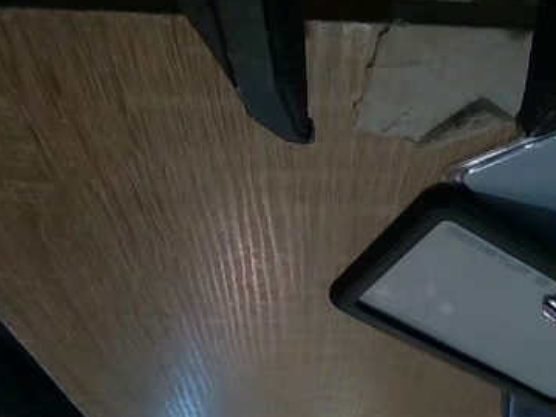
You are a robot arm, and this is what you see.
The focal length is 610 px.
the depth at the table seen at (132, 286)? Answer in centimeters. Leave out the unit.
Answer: 22.3
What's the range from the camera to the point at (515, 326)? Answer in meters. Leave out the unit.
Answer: 0.195
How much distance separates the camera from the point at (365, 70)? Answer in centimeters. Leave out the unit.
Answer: 13.3
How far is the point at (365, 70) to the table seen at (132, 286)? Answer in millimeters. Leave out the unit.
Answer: 128
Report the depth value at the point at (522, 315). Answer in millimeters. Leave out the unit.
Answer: 189
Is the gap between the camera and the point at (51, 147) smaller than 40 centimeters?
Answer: yes
